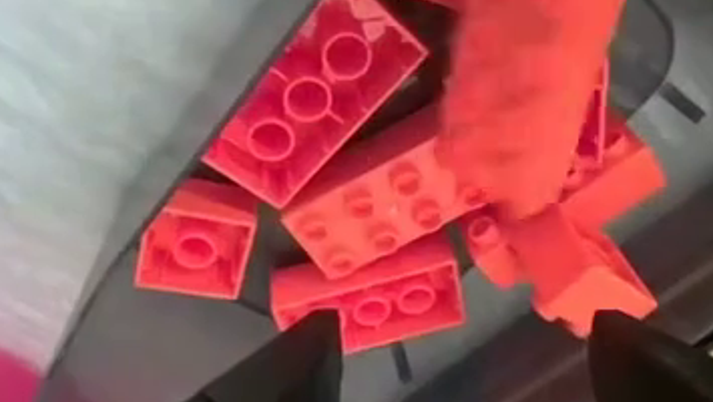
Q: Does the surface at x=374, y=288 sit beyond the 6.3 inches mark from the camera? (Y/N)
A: Y.
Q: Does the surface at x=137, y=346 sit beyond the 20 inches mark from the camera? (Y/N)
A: N.
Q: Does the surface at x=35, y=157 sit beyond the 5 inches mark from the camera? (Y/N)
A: Y.
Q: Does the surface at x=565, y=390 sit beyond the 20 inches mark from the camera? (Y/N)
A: N.
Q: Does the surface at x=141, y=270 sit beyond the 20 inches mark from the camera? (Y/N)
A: N.
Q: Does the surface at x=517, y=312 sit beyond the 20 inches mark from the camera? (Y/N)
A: N.
